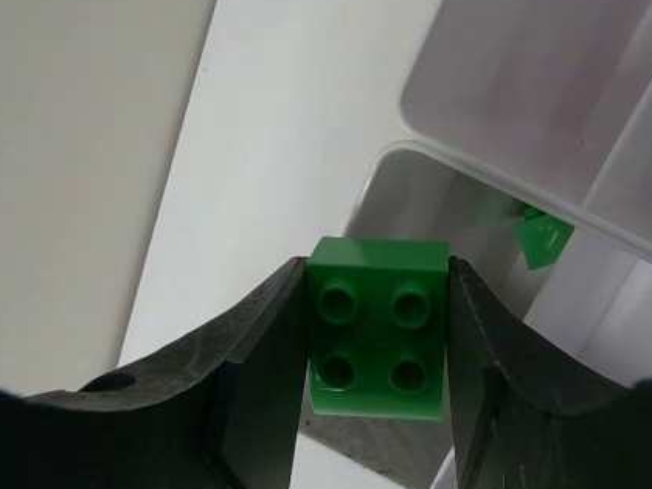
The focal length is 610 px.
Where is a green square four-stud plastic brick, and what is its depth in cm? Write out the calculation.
Position in the image: (376, 291)
Edges: (371, 415), (378, 241)
Span in the image = sqrt((378 - 371)**2 + (415 - 241)**2) = 174 px
Physical span ~ 3.9 cm
Distance from the camera = focal length * physical span / span in the image = 610 * 3.9 / 174 = 13.7 cm
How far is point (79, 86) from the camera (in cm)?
34.8
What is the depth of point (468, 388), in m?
0.10
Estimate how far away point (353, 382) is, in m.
0.13
